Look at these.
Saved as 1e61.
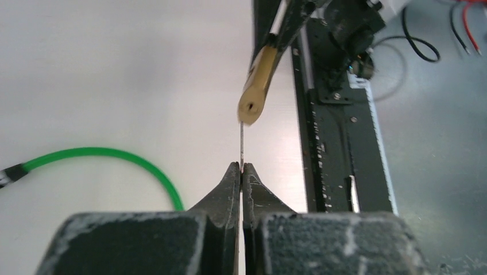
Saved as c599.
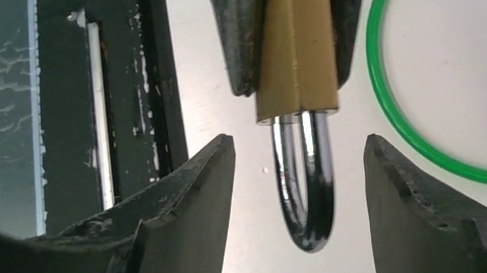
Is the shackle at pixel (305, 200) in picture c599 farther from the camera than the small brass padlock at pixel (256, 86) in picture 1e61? No.
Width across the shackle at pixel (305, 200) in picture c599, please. 1.2 centimetres.
